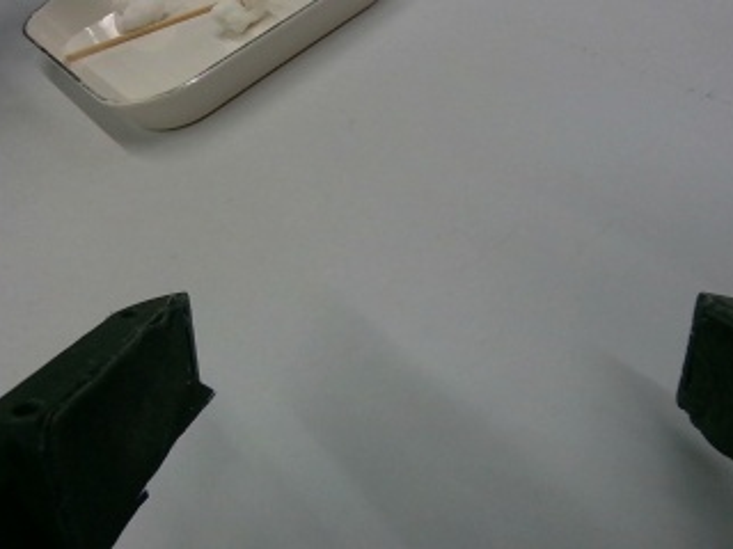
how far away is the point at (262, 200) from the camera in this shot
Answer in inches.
6.5 inches
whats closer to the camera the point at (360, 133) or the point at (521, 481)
the point at (521, 481)
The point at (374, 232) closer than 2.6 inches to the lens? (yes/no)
no
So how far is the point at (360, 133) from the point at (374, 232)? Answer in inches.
1.9 inches
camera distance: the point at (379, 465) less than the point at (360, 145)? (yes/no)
yes
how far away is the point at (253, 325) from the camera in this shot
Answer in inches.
5.4 inches
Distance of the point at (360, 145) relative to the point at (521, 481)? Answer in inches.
4.6 inches
